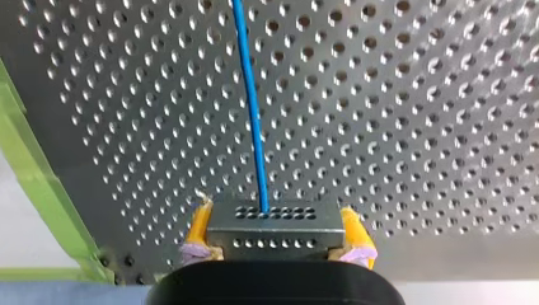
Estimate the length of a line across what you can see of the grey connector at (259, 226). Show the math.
Physical size: about 4.1 cm
Endpoints: (209, 226), (342, 226)
Apparent size = 342 - 209 = 133 px
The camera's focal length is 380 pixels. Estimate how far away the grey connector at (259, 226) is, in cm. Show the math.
Distance = focal length * physical size / apparent size = 380 * 4.1 / 133 = 11.7 cm
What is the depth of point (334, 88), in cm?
26.6
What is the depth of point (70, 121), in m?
0.31
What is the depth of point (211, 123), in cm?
29.5
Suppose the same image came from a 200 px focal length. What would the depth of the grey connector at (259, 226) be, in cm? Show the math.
Distance = focal length * physical size / apparent size = 200 * 4.1 / 133 = 6.2 cm
